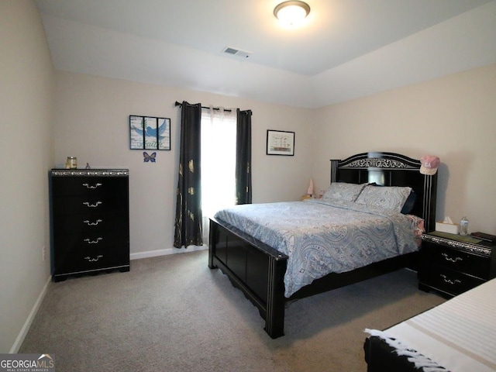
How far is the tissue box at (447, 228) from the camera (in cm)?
267.4
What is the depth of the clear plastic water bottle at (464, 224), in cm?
261.7
